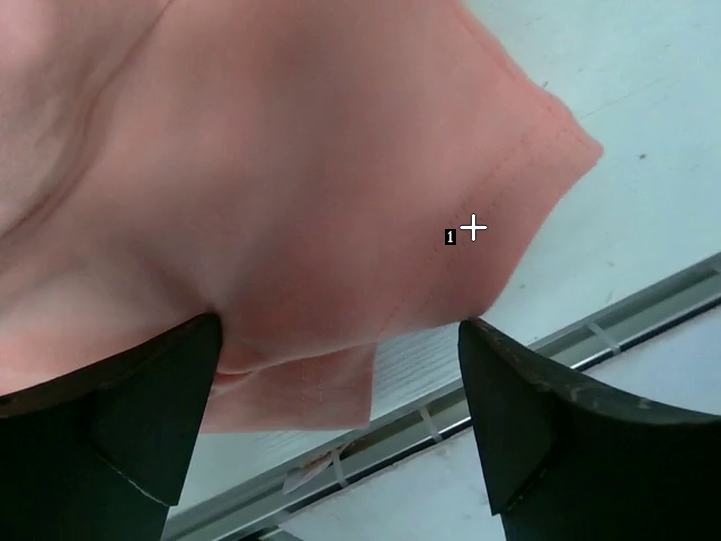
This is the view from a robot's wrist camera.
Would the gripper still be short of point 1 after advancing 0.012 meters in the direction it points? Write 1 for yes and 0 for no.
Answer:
1
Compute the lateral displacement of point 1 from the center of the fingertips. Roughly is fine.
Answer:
Right: 0.05 meters
